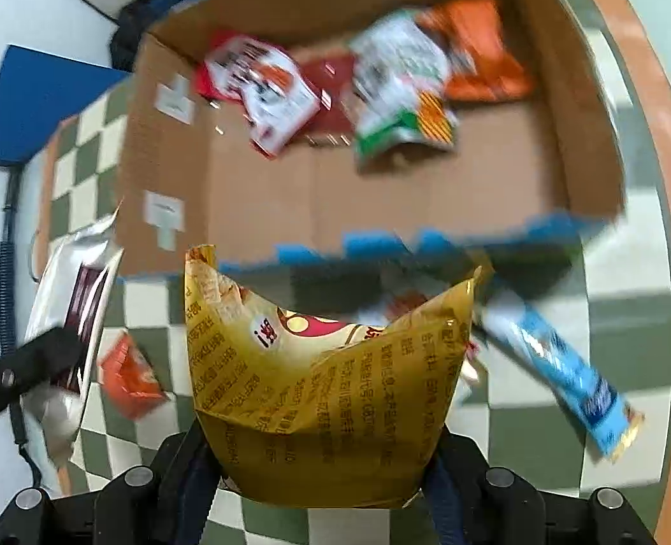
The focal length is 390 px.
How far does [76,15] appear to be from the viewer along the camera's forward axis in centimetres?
71.4

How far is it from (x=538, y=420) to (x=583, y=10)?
0.35 meters

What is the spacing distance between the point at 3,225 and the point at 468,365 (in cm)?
84.5

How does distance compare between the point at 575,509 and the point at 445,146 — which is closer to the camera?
the point at 575,509

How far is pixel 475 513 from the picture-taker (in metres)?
0.07

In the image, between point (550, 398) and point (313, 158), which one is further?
point (313, 158)

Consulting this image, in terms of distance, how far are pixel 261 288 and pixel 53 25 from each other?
0.96 metres

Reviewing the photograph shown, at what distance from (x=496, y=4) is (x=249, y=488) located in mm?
352

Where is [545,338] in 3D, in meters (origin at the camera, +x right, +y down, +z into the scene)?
(0.143, 0.043, 0.239)

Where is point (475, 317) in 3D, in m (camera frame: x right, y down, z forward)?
(0.101, 0.031, 0.269)

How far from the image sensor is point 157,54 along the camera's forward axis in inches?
11.92

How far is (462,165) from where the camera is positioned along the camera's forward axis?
275 millimetres

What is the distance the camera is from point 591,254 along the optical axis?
243mm

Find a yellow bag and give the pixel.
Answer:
(327, 375)

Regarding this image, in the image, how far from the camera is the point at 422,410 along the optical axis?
0.08 metres

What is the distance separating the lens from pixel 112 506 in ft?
0.19

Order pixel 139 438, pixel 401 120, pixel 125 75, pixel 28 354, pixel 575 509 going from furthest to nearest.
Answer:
pixel 125 75 > pixel 139 438 > pixel 401 120 > pixel 28 354 > pixel 575 509

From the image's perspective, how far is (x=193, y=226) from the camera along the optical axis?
1.120 ft
